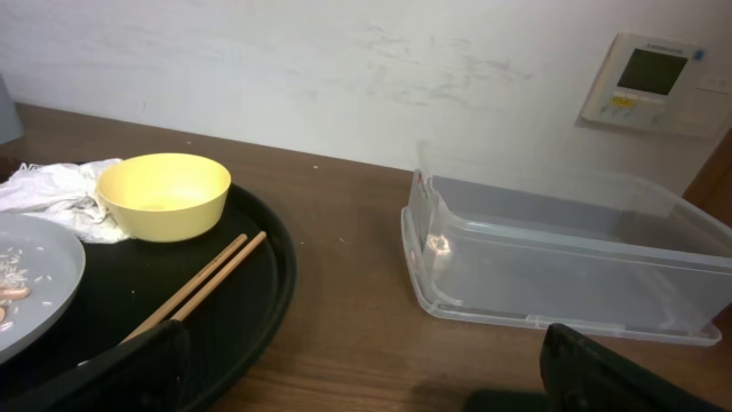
> Would the gripper have to move left or right to meet the white napkin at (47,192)?
left
> To get my fingers lined up with the tray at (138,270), which way and how far do I move sideways?
7.8 in left
> Is the bowl at (164,189) at a distance of less than 20 in from the tips of the gripper fingers?
yes
